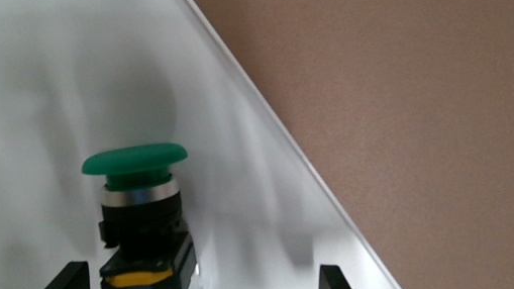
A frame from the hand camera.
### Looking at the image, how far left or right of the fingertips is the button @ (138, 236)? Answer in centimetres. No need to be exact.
2 to the left

